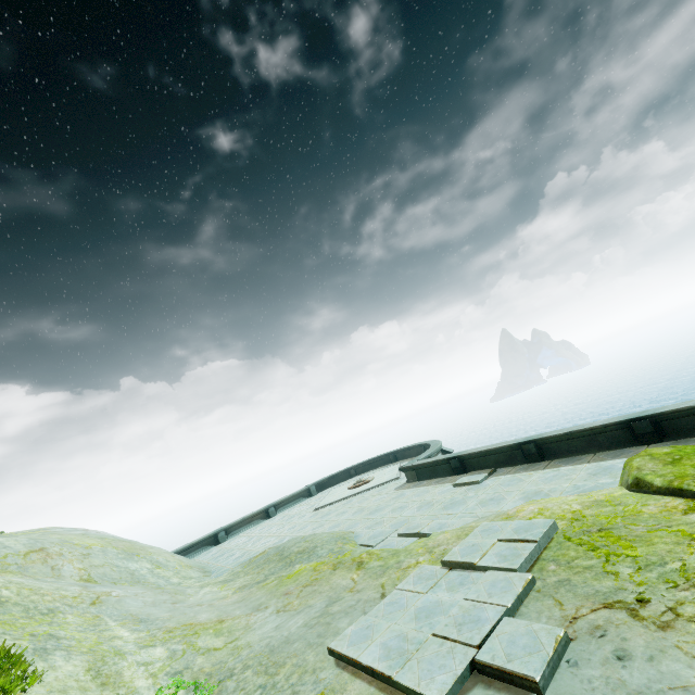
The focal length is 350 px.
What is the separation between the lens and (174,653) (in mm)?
6781

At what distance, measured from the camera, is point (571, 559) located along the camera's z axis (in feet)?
17.8

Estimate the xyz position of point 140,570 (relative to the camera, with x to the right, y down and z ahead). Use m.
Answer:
(-8.59, 9.27, 14.44)

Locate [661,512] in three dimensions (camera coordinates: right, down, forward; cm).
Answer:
(517, 271, 572)

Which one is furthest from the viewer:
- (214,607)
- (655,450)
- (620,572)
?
(214,607)

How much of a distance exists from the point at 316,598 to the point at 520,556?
4.57 m

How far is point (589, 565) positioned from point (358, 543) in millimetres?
7886

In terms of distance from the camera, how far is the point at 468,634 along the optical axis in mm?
4484

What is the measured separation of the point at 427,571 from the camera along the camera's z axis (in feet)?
21.7

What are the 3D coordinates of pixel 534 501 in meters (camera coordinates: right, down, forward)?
(4.65, 3.81, 8.62)

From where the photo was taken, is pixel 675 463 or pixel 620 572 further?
pixel 675 463

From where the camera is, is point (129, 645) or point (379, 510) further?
point (379, 510)

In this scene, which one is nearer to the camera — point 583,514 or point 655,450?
point 583,514

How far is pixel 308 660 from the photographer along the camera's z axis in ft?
18.0

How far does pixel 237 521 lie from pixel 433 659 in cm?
2282

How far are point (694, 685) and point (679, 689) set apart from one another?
124mm

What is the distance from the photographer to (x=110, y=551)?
15.0 m

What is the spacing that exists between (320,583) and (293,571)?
79.8 inches

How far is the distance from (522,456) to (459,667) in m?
11.2

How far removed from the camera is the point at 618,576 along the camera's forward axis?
4.68m

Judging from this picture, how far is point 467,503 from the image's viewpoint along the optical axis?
11.8m

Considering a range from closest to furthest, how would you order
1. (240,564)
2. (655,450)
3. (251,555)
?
(655,450), (240,564), (251,555)

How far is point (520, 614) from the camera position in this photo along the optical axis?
15.5 ft
